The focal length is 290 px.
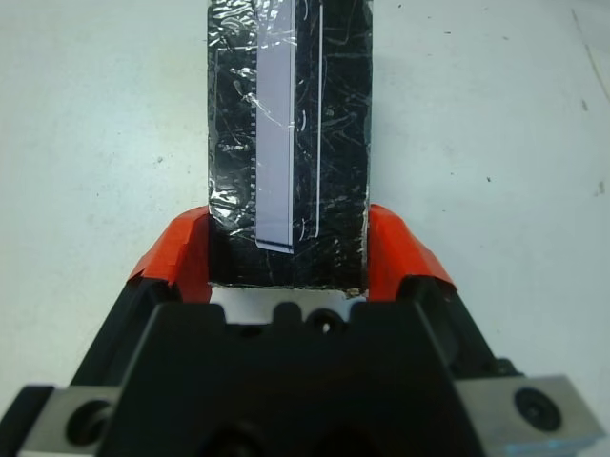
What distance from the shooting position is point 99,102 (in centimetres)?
15.0

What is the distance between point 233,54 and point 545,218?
16.1 centimetres

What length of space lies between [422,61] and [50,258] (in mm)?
215

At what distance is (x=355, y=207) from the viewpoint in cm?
10.3

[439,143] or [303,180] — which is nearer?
[303,180]

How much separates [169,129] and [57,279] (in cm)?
9.0

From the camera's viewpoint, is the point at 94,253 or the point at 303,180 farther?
the point at 94,253

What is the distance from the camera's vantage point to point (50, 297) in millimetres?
130

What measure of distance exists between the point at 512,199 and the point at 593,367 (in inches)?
3.34

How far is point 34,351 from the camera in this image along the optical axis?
0.410ft

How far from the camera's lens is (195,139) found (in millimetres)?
149

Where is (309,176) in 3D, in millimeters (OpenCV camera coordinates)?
(8, -23, 102)

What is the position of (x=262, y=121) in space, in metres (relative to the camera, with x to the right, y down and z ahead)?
(-0.009, -0.043, 0.103)

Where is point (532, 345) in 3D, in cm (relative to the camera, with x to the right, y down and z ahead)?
(10.9, 4.7, 12.6)

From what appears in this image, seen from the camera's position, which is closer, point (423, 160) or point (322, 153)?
point (322, 153)

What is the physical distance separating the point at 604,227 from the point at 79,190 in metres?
0.263

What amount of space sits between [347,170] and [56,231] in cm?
13.8

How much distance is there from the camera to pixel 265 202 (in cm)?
10.4

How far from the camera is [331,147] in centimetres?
10.2

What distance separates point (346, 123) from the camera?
0.332ft

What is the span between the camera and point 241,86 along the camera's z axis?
0.338 feet
